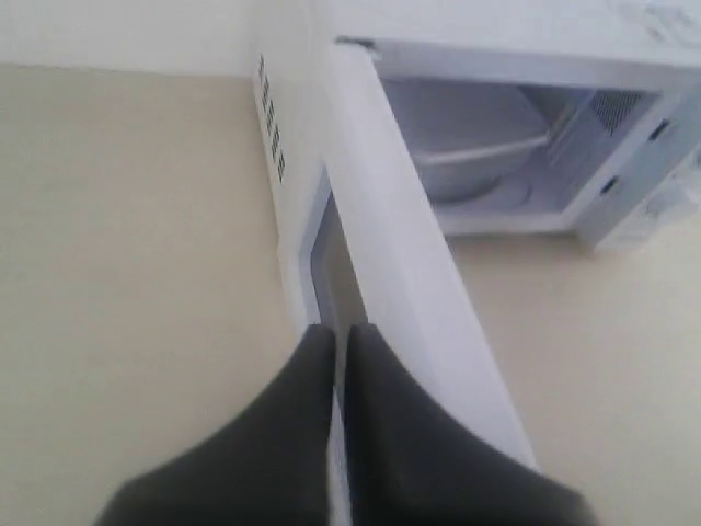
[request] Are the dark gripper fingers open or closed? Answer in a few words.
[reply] Almost fully closed
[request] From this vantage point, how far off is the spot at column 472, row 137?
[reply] 0.56 m
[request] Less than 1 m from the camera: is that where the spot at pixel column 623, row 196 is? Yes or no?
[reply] yes
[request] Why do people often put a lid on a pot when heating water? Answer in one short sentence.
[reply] A lid keeps heat in, so the water boils faster.
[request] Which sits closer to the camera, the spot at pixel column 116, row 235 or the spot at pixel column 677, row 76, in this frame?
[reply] the spot at pixel column 677, row 76
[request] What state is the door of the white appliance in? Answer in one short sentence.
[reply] The door is swung open.
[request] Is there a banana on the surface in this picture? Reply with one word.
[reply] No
